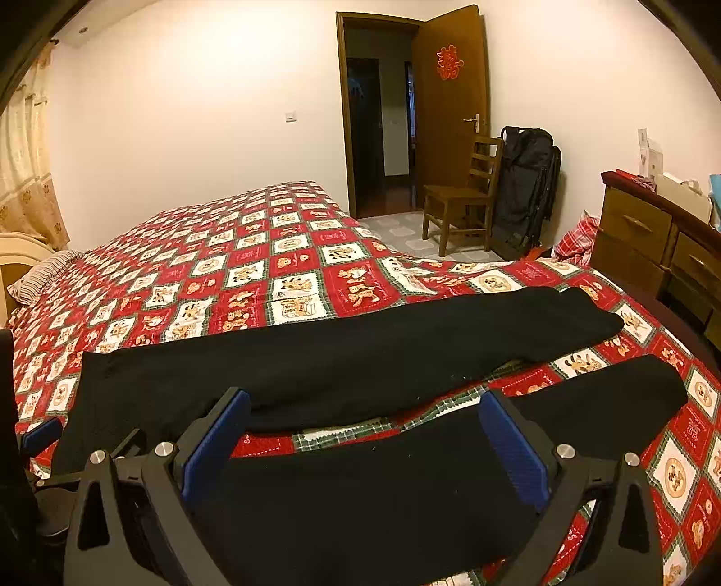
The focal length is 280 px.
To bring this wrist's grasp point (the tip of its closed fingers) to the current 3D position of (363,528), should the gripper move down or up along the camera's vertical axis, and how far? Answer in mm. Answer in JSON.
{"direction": "down", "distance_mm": 118}

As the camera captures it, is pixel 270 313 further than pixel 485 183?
No

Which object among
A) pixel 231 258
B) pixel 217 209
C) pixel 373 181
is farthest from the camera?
pixel 373 181

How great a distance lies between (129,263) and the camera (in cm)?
68.2

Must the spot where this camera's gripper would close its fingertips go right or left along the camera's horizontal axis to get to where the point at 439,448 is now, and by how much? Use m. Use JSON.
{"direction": "right", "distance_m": 0.061}

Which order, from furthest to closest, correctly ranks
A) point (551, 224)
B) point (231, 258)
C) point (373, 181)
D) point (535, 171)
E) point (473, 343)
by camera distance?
point (373, 181) → point (551, 224) → point (535, 171) → point (231, 258) → point (473, 343)

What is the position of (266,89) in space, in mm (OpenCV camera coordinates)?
(-767, -1743, 1564)

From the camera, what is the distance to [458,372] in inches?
9.98

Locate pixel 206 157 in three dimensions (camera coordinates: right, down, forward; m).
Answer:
(-1.219, -1.192, 1.653)

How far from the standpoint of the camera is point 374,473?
0.191 metres

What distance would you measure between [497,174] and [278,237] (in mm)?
1629

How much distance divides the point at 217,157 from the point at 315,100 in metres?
0.918

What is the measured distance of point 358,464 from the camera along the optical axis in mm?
200

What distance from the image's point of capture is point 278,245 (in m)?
0.596

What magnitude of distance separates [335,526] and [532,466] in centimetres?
15.9

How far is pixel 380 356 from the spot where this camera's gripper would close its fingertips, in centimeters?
15.9

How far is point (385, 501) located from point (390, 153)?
4.374 metres

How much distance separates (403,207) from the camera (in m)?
2.981

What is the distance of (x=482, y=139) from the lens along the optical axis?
1.621 m

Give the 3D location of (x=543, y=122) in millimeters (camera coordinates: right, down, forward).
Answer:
(1134, -1183, 1161)

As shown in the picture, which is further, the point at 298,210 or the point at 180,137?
the point at 180,137

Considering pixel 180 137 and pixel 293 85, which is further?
pixel 293 85

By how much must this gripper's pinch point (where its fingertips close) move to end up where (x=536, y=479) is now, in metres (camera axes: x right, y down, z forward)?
(0.049, 0.013, -0.071)

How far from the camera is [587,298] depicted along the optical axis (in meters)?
0.353

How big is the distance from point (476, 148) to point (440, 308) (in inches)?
77.97

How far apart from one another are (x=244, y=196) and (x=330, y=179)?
1.232 meters

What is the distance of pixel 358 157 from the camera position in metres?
3.502
